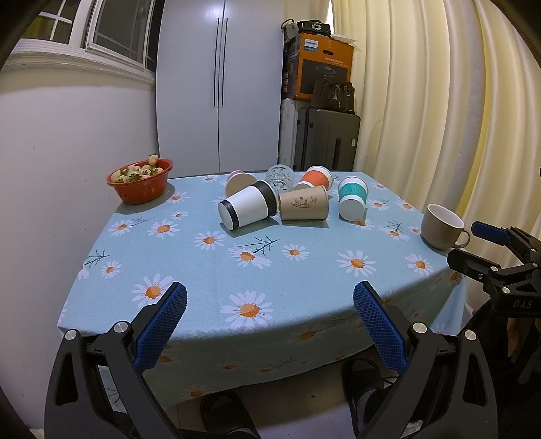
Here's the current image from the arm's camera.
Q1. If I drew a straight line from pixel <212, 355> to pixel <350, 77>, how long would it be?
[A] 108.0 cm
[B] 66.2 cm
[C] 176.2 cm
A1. [C]

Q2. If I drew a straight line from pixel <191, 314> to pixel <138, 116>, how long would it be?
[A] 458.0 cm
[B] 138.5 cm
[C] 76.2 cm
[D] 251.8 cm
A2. [B]

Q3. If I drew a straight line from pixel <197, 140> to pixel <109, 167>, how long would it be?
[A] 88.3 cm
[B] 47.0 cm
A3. [A]

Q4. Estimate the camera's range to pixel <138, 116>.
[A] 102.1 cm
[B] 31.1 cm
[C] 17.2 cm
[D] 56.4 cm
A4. [A]

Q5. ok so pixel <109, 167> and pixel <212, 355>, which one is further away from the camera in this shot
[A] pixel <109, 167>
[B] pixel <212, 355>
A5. [A]

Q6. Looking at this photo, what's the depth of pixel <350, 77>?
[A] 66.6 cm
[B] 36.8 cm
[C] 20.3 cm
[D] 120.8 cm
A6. [D]

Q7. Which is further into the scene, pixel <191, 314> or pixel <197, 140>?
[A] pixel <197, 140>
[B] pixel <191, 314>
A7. [A]

